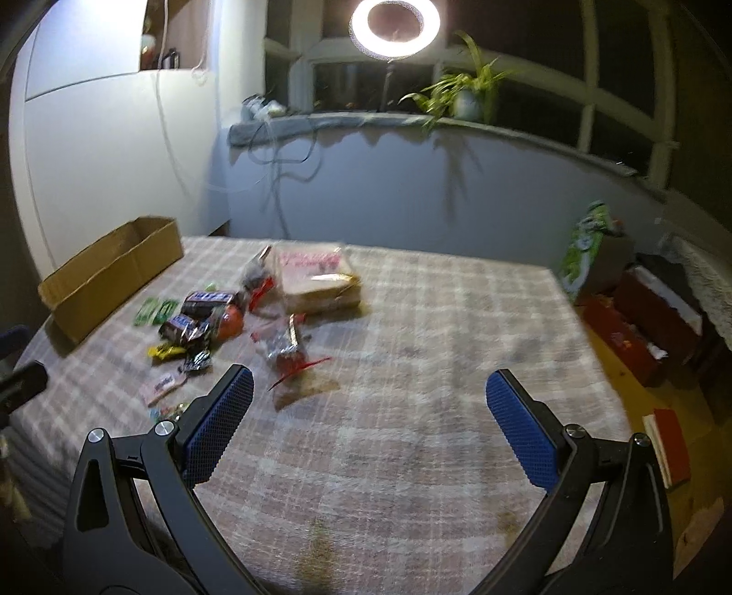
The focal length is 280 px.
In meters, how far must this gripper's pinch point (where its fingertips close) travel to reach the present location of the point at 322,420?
0.093

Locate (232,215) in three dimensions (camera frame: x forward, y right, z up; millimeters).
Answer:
(862, -461, 250)

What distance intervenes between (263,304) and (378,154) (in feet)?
1.853

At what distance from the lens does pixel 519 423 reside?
0.078 m

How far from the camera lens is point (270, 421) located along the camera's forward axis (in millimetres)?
186

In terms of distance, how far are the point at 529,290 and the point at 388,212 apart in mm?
526

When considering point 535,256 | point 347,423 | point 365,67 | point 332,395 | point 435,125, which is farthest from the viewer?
point 365,67

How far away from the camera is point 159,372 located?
0.207 metres

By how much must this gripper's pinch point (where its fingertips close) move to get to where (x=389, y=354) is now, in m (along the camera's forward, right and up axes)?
(0.120, 0.018, -0.022)

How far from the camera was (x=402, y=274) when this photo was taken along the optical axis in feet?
1.171

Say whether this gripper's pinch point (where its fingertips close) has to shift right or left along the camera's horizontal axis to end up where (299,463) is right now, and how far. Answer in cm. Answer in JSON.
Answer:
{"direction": "left", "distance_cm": 4.7}

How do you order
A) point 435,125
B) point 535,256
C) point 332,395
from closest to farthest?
point 332,395
point 435,125
point 535,256

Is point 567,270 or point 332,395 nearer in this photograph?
point 332,395

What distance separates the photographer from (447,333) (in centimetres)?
27.0

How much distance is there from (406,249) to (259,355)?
0.657 m

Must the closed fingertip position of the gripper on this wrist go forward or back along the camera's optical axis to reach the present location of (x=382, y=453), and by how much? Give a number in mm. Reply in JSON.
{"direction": "forward", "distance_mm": 38}

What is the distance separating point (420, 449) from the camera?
16.9 centimetres

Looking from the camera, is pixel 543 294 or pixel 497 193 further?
pixel 497 193

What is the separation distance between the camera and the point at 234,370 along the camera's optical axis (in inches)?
3.82

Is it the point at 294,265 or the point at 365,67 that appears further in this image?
the point at 365,67

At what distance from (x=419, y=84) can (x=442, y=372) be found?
1470 mm

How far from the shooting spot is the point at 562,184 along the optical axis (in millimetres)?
634

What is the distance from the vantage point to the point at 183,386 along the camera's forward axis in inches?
7.88

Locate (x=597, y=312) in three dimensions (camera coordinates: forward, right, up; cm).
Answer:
(59.0, 64.1, -6.7)

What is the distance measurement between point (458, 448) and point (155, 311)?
362 mm

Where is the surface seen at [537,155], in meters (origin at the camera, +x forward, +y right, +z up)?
(0.612, 0.469, 0.367)

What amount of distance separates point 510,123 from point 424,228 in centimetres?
101.7
